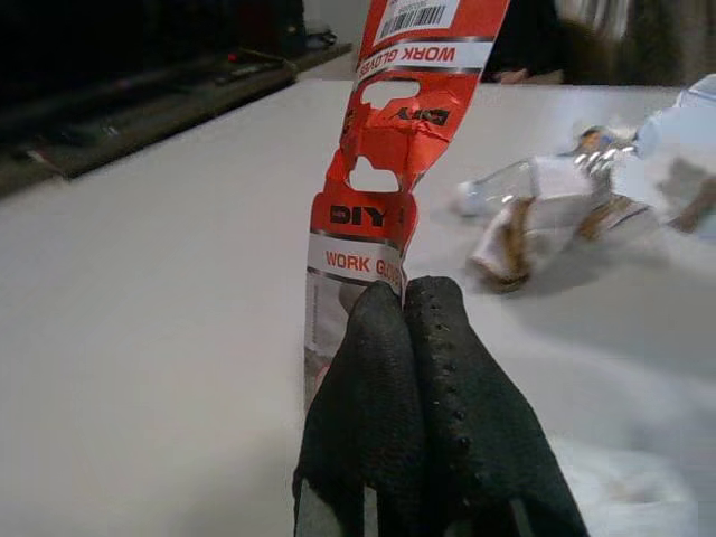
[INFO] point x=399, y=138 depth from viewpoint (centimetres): 10.2
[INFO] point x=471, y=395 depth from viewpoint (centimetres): 6.2
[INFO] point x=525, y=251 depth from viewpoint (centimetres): 29.3
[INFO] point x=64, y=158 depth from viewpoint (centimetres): 83.4
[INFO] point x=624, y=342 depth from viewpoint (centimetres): 26.6
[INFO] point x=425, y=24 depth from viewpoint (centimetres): 10.6
